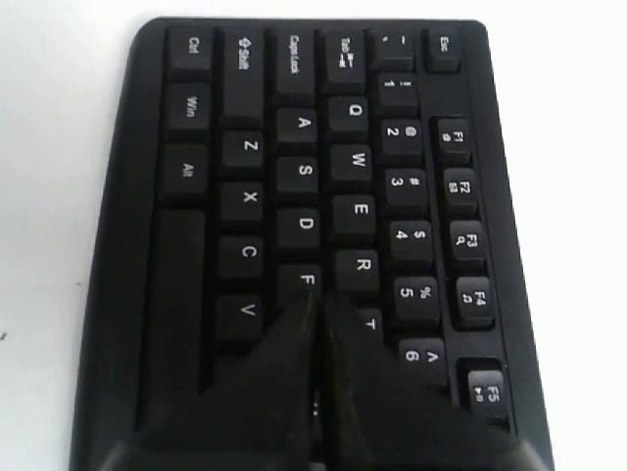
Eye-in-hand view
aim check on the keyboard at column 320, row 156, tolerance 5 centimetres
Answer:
yep
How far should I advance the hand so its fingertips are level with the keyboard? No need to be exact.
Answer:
The approach depth from the fingertips to the keyboard is about 7 centimetres.
